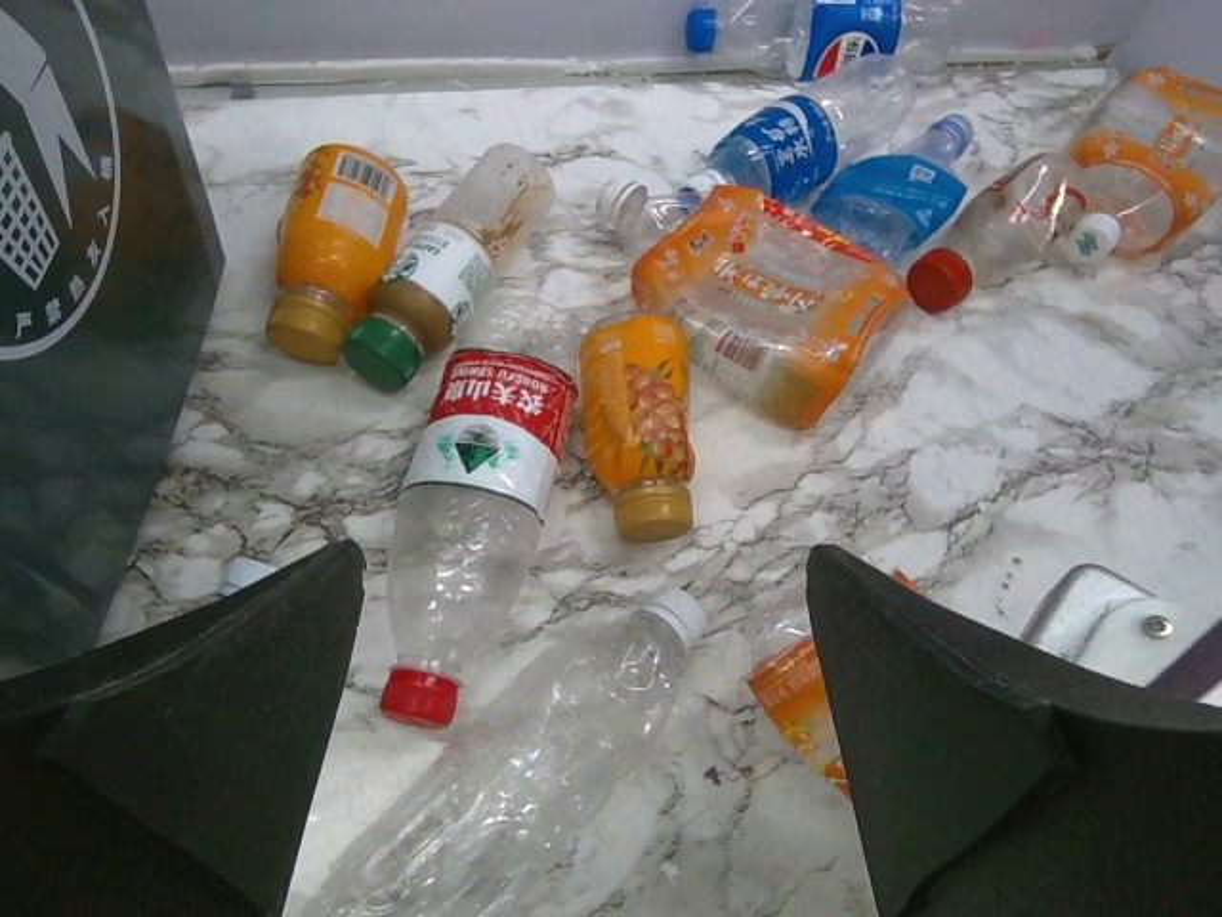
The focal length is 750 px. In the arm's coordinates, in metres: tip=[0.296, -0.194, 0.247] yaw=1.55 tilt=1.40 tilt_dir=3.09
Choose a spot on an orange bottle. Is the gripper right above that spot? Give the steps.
Orange bottle: at (346, 211)
Where the gripper would land: (518, 751)
Gap right in the image ≈ -0.114 m
Gap up in the image ≈ 0.265 m
Image right, in the arm's axes = (cos(yaw), sin(yaw)) = (cos(1.55), sin(1.55)) = (0.021, 1.000)
Image up, in the arm's axes = (-sin(yaw), cos(yaw)) = (-1.000, 0.021)
Move = gap right × image right + gap up × image up = -0.114 × (0.021, 1.000) + 0.265 × (-1.000, 0.021) = (-0.267, -0.108) m
New position = tip + move = (0.296, -0.194) + (-0.267, -0.108) = (0.029, -0.302) m
Length of the move = √((-0.267)² + (-0.108)²) = 0.288 m
Lined up (within 0.02 m)? 0.288 ≥ 0.02, so no
